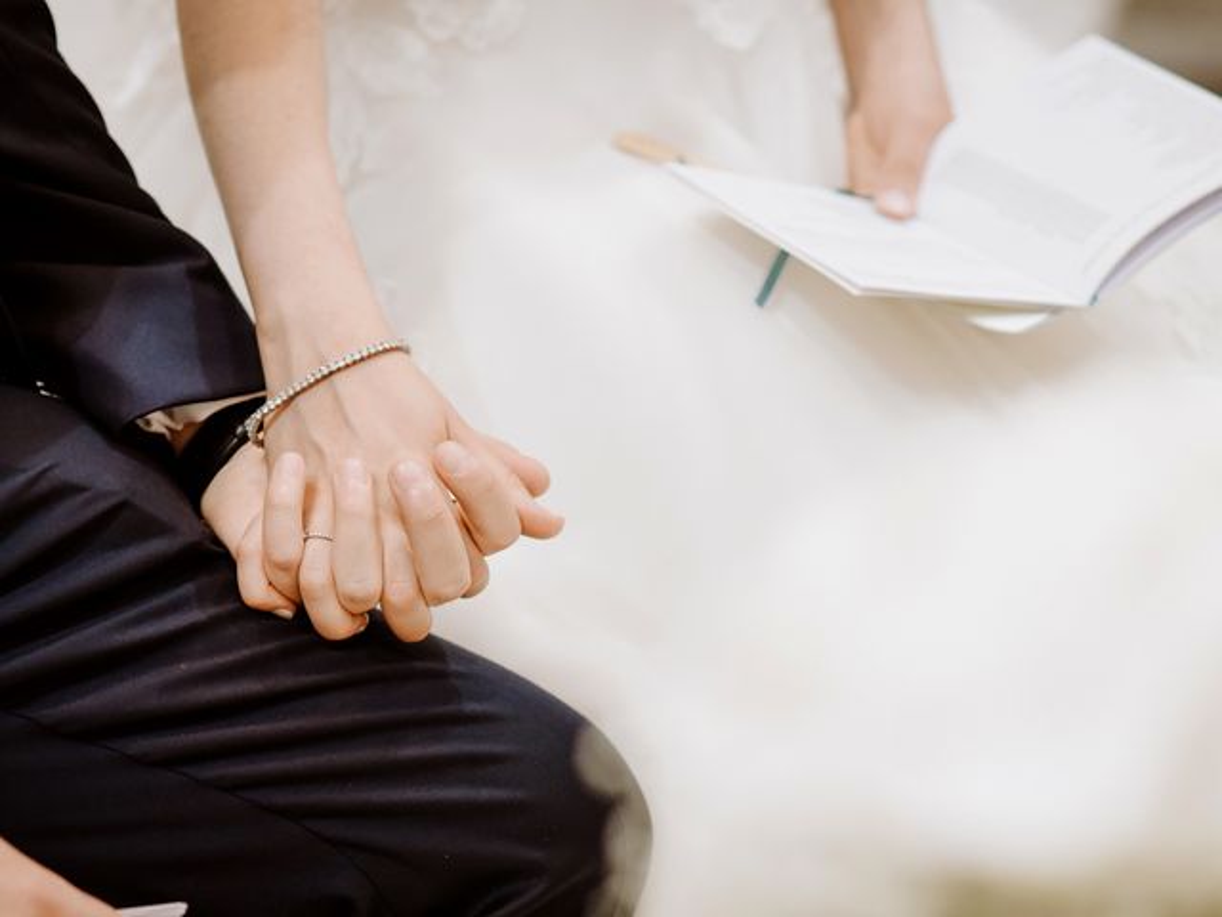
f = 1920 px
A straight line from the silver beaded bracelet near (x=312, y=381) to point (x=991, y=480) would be twenty-eight centimetres long.
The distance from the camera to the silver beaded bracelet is seventy centimetres.
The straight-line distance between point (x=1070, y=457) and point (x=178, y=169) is forty-two centimetres.
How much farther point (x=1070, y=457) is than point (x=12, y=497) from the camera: fifteen centimetres.
